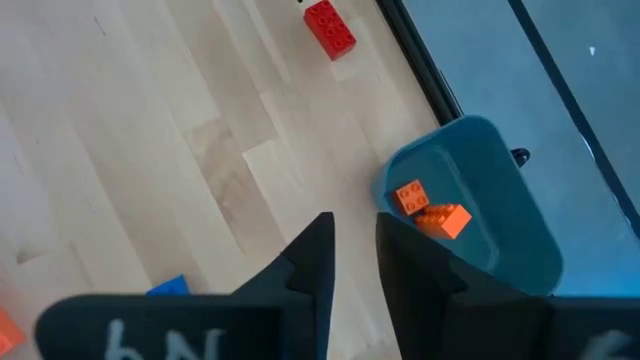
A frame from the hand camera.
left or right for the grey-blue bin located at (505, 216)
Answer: Right.
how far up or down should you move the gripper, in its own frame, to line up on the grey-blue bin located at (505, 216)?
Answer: Down 11.8 cm.
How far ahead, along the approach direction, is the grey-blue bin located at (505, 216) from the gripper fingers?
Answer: 24.7 cm.
